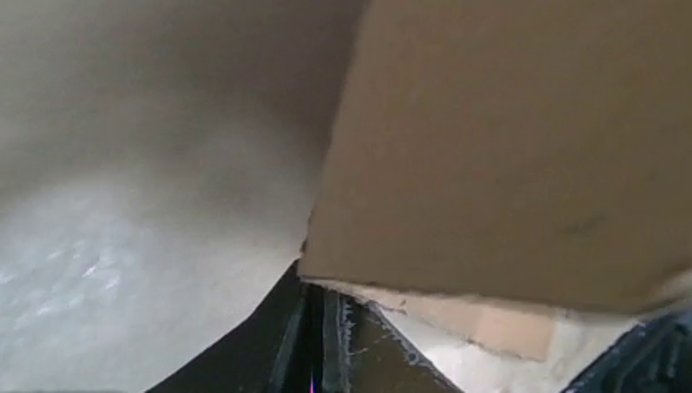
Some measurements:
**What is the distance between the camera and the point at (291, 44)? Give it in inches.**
9 inches

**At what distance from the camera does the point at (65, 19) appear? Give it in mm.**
168 millimeters

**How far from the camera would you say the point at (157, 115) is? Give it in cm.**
19 centimeters

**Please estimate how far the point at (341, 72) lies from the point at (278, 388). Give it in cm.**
17 centimeters

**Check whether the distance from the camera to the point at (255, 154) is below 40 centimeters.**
Yes

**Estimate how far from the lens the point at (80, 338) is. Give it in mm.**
183 millimeters

